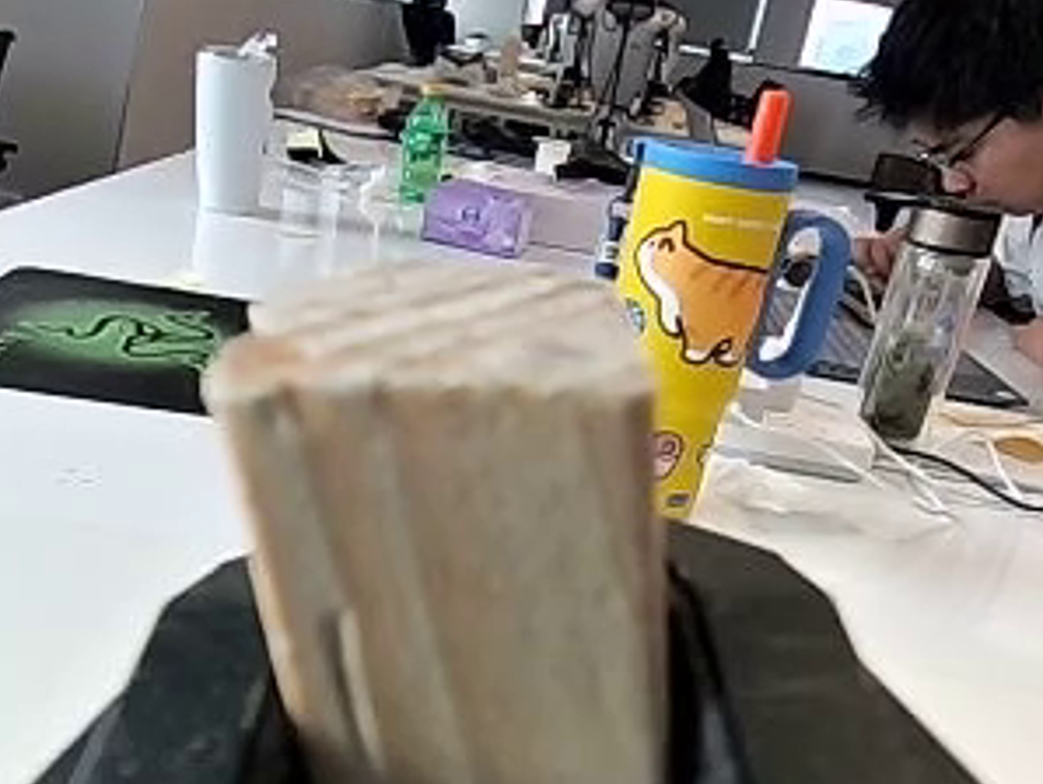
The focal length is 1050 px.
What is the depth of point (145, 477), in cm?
55.6
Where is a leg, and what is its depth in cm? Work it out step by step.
Position in the image: (477, 726)
Edge pixels: (313, 776), (664, 741)
Size in pixels = √((664 - 313)² + (776 - 741)²) = 353 px
Actual size ≈ 2.3 cm
Depth = focal length × actual size / size in pixels = 1050 × 2.3 / 353 = 6.8 cm
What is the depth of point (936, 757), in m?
0.062
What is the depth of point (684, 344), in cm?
57.4
